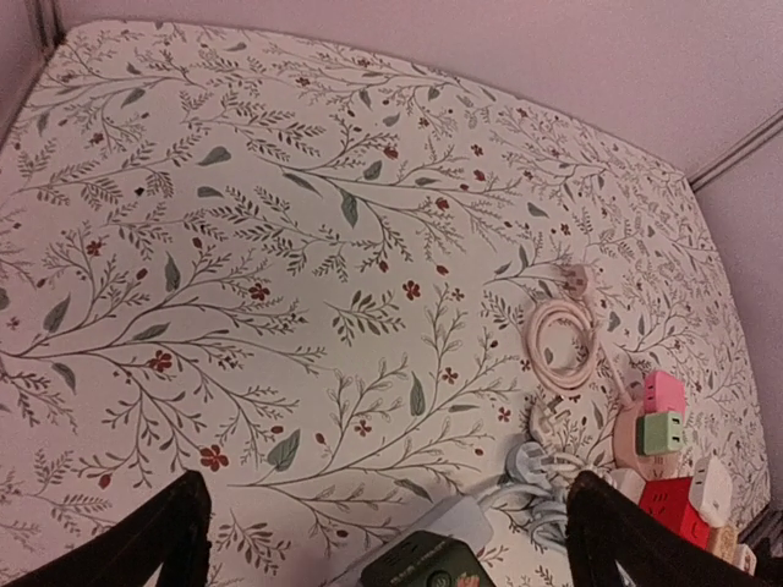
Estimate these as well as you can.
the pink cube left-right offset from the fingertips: Right 29.6 cm
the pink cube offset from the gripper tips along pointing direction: 22.9 cm
